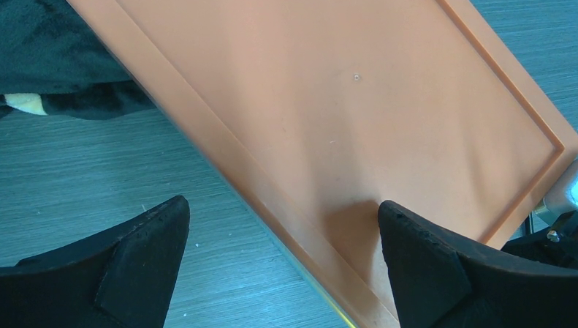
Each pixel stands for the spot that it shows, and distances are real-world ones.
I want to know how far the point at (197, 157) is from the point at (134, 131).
The distance is about 72 mm.
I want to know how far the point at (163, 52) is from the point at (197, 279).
The distance is about 265 mm.
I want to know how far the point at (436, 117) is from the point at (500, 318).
The distance is about 116 mm.
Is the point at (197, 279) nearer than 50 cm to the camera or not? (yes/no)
Yes.
